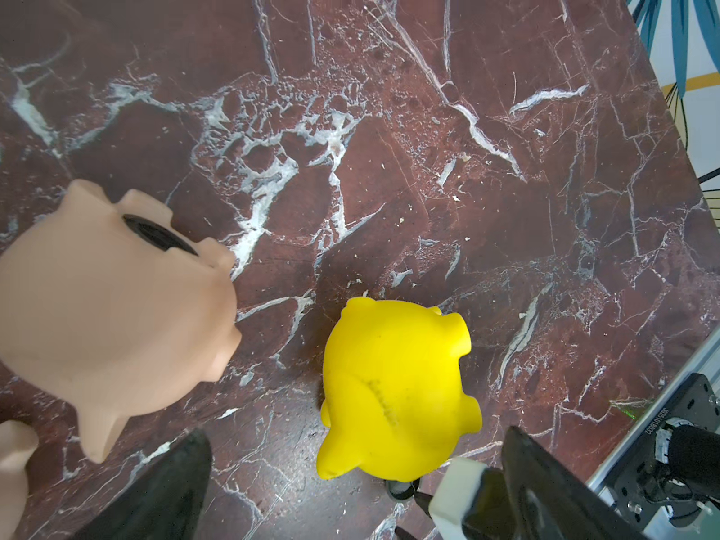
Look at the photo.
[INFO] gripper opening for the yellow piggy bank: 0.097 metres.
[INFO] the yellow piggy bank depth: 0.180 metres.
